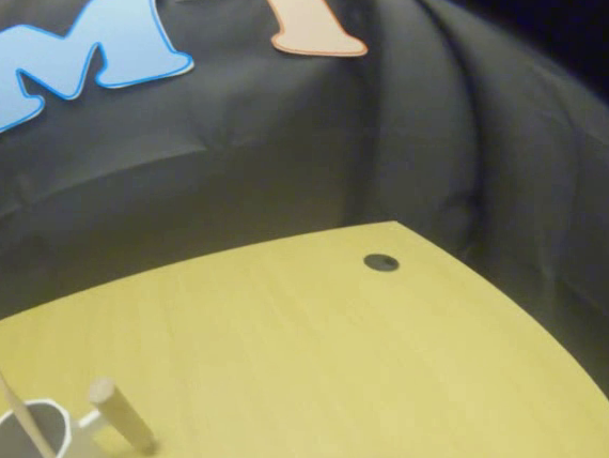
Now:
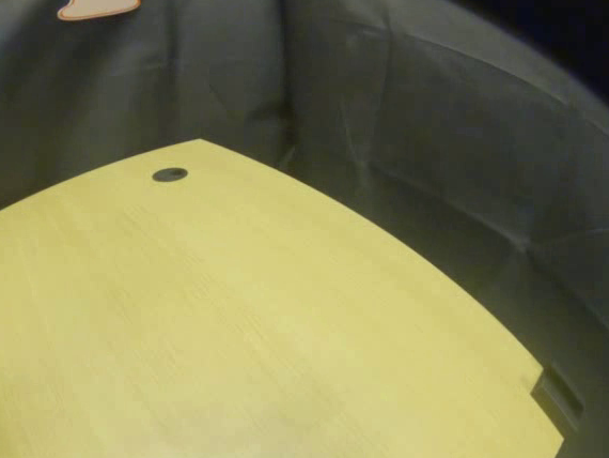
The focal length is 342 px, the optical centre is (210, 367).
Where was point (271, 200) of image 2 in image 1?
[487, 308]
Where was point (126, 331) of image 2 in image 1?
[380, 438]
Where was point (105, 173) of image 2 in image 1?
[314, 242]
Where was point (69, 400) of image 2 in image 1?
out of view
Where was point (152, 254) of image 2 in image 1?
[394, 352]
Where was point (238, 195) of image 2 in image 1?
[458, 297]
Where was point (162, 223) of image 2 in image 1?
[396, 316]
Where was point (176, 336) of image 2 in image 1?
[429, 452]
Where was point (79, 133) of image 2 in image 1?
[286, 191]
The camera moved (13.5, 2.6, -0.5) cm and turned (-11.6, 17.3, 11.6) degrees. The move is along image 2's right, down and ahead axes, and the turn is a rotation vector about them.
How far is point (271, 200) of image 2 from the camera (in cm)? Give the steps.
Same point in image 1: (487, 308)
Lens distortion: too large to triangulate
Depth ≈ 39.2 cm
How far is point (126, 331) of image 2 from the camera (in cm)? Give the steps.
Same point in image 1: (380, 438)
Lens distortion: too large to triangulate
Depth ≈ 29.2 cm
